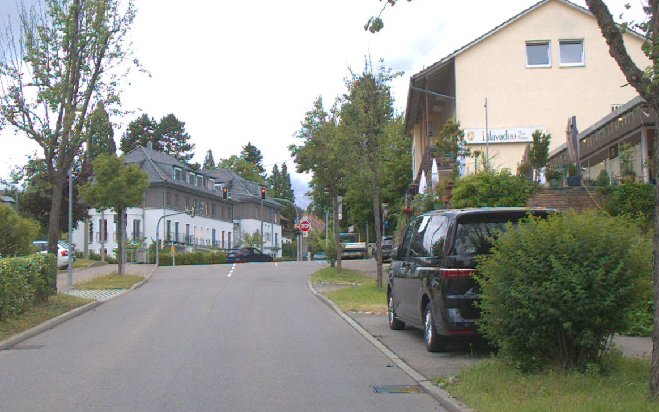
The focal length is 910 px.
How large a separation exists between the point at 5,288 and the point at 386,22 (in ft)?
32.6

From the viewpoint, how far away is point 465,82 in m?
41.1

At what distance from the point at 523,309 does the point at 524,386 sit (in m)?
0.82

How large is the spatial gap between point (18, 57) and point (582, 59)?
27.2m

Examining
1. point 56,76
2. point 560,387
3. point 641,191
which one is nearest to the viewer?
point 560,387

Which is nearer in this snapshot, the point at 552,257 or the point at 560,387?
the point at 560,387

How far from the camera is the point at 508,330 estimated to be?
9.49 meters

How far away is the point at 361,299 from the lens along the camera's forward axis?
2036cm

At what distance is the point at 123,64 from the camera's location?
900 inches

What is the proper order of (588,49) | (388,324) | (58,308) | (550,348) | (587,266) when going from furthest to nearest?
(588,49)
(58,308)
(388,324)
(550,348)
(587,266)

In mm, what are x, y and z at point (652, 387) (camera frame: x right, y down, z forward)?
(2643, 1419, 7659)

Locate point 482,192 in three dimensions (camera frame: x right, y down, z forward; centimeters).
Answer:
(420, -35, 2557)

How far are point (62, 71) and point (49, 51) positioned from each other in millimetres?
1623

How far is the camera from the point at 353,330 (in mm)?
15787

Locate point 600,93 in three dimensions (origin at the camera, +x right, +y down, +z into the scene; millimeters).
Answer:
(11757, -4639, 40749)

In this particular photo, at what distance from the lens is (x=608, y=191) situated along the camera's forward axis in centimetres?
2629

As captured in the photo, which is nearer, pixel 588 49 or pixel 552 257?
pixel 552 257

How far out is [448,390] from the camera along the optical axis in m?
9.07

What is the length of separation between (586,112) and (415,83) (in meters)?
7.52

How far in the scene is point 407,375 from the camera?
1069 cm

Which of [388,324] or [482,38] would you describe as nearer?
[388,324]

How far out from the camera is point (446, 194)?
30863 mm

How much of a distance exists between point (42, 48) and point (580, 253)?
54.6 feet
